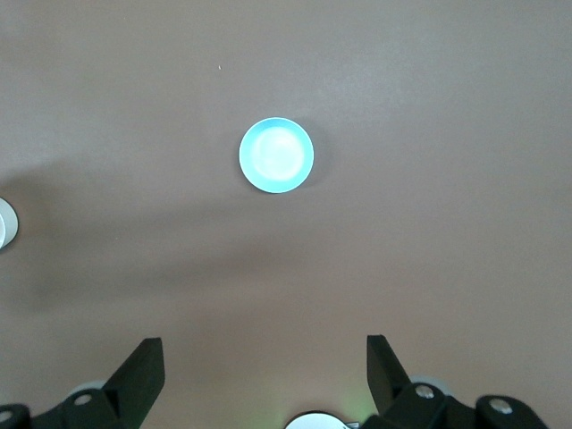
Q1. Please check if the light blue bowl's width goes beyond 5 centimeters. Write 1 for yes and 0 for no.
A1. 1

Q2. What distance separates the light blue bowl from the camera, in centimeters? Number only.
A2. 58.2

